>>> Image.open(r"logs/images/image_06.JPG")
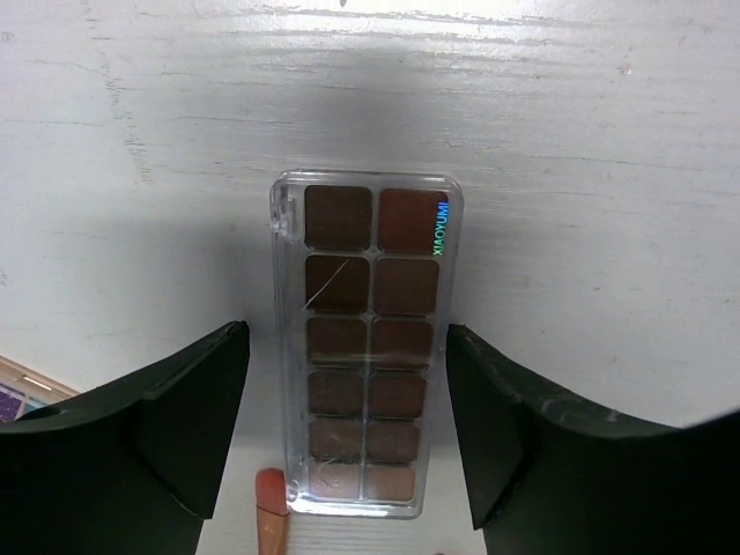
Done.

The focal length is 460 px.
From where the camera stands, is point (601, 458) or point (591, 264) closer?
point (601, 458)

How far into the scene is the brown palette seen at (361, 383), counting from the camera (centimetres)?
15.4 centimetres

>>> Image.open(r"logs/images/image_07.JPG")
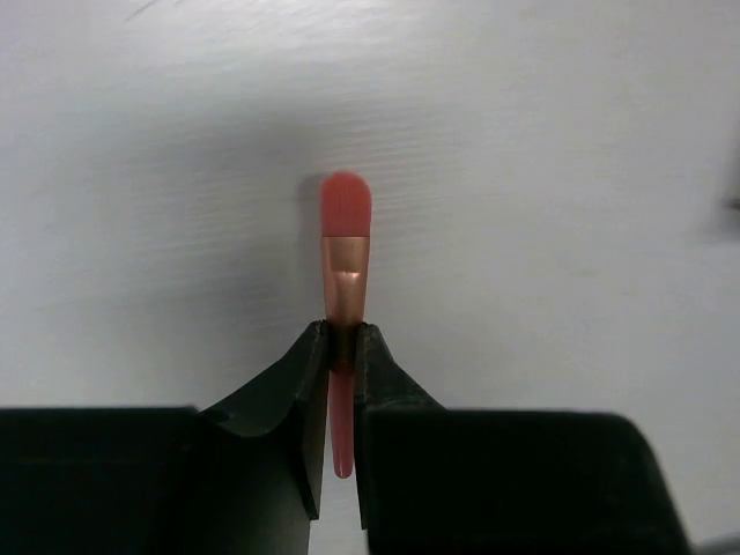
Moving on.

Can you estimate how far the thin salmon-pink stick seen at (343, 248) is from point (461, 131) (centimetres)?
6.0 centimetres

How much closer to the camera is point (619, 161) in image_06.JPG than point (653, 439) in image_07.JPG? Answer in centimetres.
11.4 centimetres

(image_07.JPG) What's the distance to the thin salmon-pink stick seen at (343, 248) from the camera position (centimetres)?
13.4 centimetres

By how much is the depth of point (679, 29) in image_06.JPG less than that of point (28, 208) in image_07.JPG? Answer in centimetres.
2.7 centimetres

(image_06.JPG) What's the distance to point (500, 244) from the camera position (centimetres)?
13.6 centimetres

